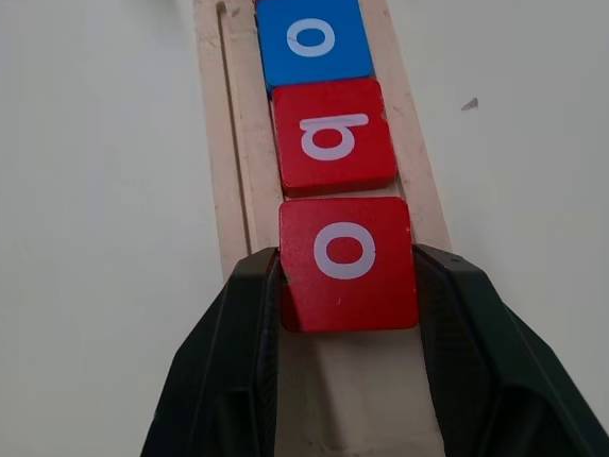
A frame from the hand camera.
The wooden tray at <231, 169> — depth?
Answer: Roughly 10.9 cm.
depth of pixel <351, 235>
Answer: Roughly 9.4 cm.
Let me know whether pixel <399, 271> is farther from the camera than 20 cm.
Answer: Nope.
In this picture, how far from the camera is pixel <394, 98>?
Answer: Roughly 11.6 cm.
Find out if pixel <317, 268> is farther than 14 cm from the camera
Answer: Nope.
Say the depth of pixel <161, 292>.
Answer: Roughly 11.5 cm.
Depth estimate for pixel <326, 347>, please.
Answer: Roughly 9.6 cm.
